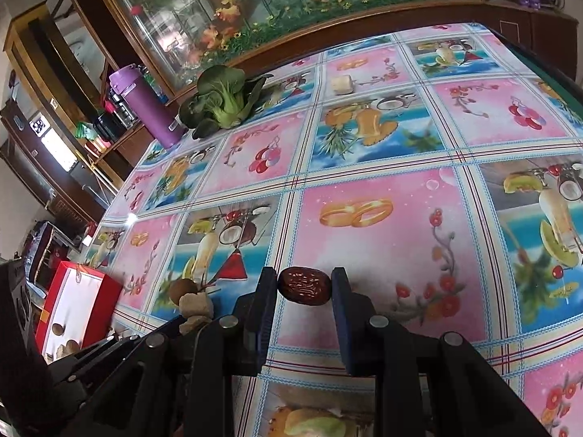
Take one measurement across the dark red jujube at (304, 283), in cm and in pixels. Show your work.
True span ≈ 1.9 cm
Edges: (302, 305), (306, 267)
Span in pixels = sqrt((306 - 302)^2 + (305 - 267)^2) = 38 px
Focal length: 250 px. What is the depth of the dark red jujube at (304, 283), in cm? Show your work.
Depth = focal length * true span / span in pixels = 250 * 1.9 / 38 = 12.5 cm
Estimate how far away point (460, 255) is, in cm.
12.5
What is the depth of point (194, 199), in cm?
28.2
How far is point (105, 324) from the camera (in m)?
0.203
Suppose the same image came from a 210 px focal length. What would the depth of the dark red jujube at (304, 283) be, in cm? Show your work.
Depth = focal length * true span / span in pixels = 210 * 1.9 / 38 = 10.5 cm
